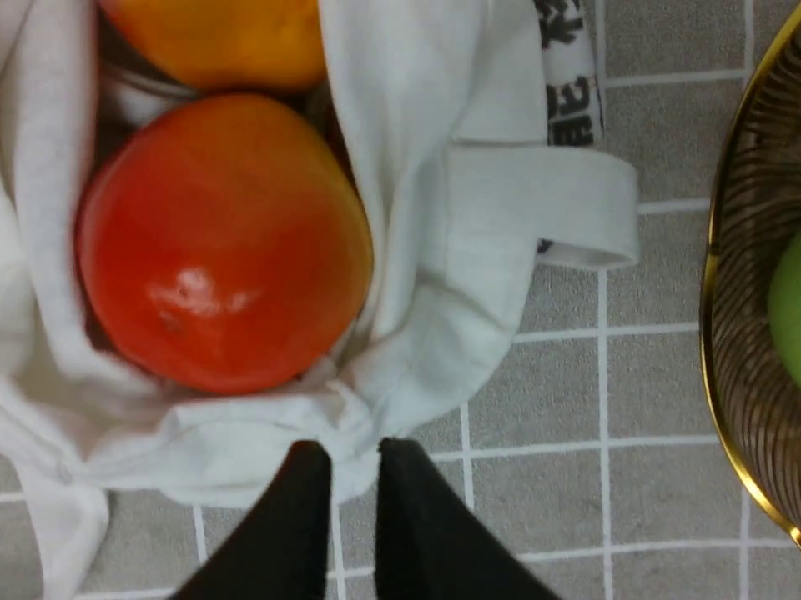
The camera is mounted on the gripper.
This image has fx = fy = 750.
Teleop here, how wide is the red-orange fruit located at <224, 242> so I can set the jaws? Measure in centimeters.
approximately 6.7 cm
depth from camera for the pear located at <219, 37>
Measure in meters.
approximately 0.160 m
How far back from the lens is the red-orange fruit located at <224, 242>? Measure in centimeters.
approximately 16.4 cm
